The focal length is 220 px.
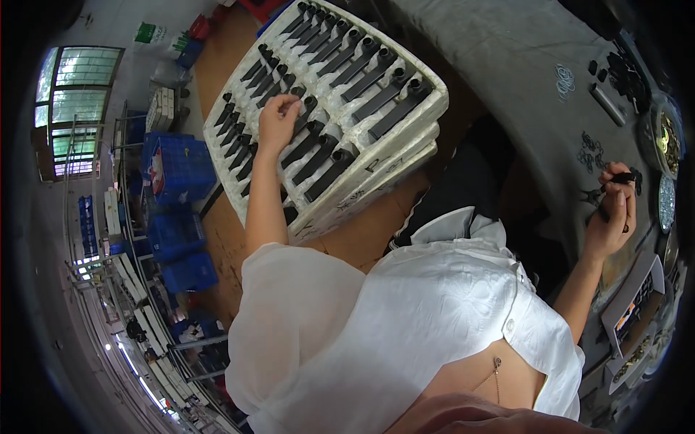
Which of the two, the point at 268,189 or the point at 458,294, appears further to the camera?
the point at 268,189

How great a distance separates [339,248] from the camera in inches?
48.60

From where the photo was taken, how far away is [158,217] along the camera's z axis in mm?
1348

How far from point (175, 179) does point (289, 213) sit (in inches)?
54.34

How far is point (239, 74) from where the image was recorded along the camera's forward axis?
491 mm

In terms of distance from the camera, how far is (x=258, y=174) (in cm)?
33.6

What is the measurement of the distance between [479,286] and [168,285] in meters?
2.338

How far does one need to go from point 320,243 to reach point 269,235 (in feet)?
2.952

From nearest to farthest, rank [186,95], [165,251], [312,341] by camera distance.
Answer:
1. [312,341]
2. [165,251]
3. [186,95]

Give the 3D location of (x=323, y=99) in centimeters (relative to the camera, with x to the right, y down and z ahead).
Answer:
(-5.8, -21.4, 39.2)

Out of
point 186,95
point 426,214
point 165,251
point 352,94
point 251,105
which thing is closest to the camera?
point 352,94

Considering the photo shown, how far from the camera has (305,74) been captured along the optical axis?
40.1cm

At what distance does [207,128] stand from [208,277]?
1.588 m

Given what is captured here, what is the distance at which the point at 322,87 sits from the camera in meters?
0.404

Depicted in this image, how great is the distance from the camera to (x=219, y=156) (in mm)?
553

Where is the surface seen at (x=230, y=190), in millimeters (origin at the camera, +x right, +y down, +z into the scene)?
(-329, -53, 531)

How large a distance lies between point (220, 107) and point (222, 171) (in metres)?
0.216

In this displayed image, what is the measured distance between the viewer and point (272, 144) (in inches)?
13.07

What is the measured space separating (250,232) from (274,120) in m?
0.189

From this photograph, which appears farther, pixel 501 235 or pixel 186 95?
pixel 186 95

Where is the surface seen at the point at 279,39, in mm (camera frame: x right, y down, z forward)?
(-190, -443, 429)

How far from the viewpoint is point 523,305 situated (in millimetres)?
173

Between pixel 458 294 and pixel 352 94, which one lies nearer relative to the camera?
pixel 458 294
